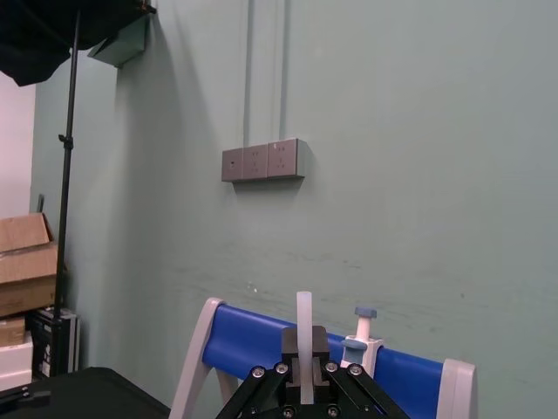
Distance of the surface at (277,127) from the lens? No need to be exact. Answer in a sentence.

Along the camera's viewing axis, the surface at (277,127) is 89 centimetres out.

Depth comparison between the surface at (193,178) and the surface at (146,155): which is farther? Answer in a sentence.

Measured from the camera, the farther of the surface at (193,178) and the surface at (146,155) is the surface at (146,155).

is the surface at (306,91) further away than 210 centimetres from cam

No.

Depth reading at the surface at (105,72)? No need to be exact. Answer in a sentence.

The surface at (105,72) is at a depth of 162 centimetres.

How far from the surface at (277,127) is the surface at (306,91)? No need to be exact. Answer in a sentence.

A string stretched from the surface at (306,91) to the surface at (277,127) would measure 12 centimetres.

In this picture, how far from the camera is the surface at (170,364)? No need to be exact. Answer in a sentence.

Measured from the camera, the surface at (170,364) is 115 centimetres away.

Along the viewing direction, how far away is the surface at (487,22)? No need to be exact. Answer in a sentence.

The surface at (487,22) is at a depth of 59 centimetres.

